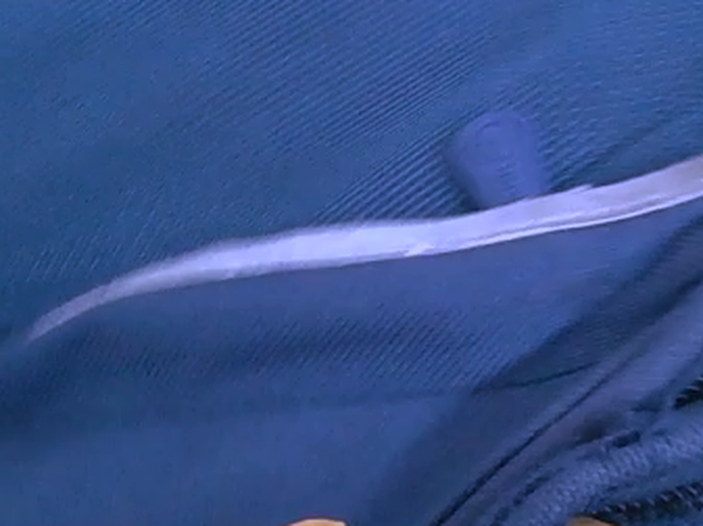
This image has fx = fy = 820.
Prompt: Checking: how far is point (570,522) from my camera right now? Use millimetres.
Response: 83

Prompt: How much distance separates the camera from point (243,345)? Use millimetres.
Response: 126

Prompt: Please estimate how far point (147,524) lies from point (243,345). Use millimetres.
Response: 29

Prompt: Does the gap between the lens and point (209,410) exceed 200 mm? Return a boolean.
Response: False

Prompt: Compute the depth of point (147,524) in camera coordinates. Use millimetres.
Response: 120

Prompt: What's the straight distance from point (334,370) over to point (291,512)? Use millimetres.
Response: 21

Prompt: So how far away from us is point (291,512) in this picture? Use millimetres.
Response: 115

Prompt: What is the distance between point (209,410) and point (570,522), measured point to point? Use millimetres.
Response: 62

